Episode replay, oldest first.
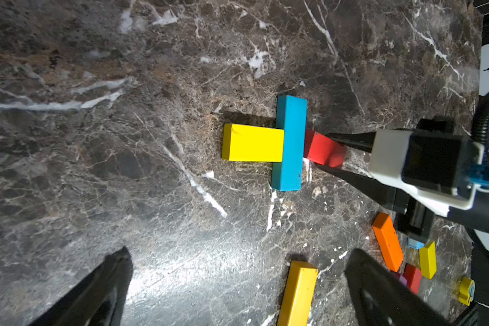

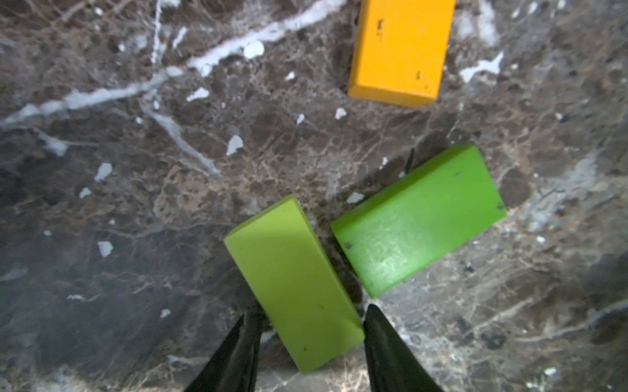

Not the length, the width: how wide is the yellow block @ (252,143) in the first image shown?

3 centimeters

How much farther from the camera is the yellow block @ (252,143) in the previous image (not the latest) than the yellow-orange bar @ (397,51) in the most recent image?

12 centimeters

